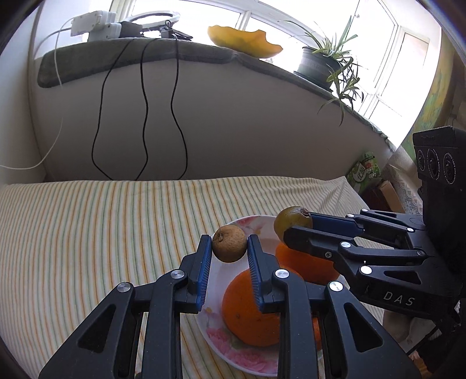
If you number the objects in this photo along a horizontal line so that the small round brown fruit @ column 229, row 241 gets a larger number than the potted plant, do you start counting from the left or right?
Right.
Suppose the camera faces due south. Is the potted plant on the west or east side of the small round brown fruit @ column 229, row 241?
West.
